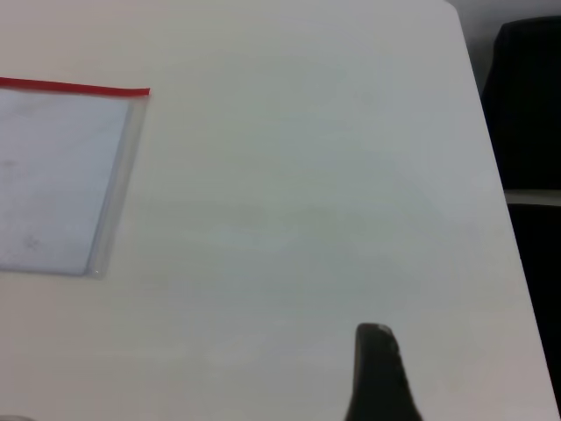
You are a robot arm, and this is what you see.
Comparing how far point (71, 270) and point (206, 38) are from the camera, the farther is point (206, 38).
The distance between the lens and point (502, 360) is 48.6 cm.
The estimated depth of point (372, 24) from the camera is 69.7 cm.
